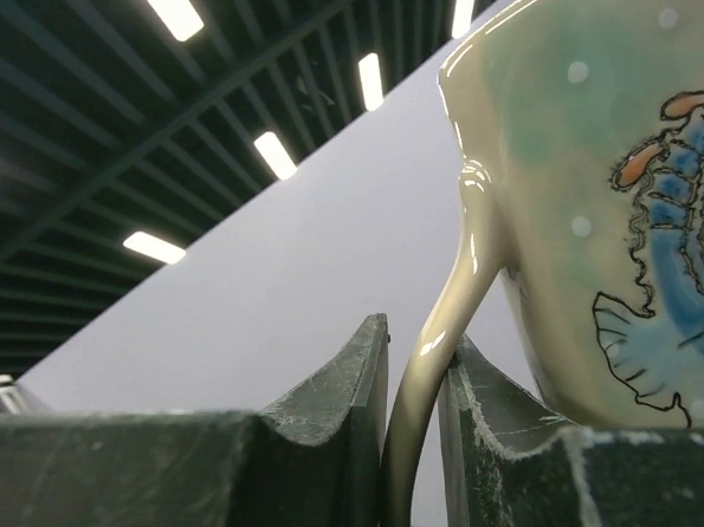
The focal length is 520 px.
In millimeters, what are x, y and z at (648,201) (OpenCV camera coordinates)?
(50, -10, 80)

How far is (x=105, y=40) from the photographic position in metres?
2.11

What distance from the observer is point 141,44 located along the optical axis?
221.2 cm

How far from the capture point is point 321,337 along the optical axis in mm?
710

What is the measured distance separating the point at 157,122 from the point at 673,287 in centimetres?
264.7

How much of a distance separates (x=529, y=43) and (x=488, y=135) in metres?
0.02

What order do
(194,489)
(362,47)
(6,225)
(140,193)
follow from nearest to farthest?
(194,489), (6,225), (140,193), (362,47)

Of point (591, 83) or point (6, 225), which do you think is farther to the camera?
point (6, 225)

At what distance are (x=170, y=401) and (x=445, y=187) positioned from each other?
1.565ft

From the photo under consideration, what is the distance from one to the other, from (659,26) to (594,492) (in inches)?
3.13

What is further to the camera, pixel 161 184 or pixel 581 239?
pixel 161 184

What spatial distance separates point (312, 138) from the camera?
10.199 ft

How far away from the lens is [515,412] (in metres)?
0.07

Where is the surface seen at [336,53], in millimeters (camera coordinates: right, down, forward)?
(-76, -1141, 2824)

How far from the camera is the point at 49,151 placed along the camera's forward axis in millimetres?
2265

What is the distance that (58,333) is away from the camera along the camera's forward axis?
3.15m

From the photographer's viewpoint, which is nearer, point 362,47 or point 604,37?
point 604,37

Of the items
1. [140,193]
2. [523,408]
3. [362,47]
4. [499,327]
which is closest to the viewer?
[523,408]

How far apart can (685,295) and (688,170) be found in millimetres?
21

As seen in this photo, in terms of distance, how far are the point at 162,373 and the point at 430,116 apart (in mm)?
521

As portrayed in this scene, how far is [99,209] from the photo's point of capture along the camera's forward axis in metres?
2.60

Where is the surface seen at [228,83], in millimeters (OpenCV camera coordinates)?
(-565, -842, 2488)

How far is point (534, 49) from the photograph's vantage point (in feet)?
0.28
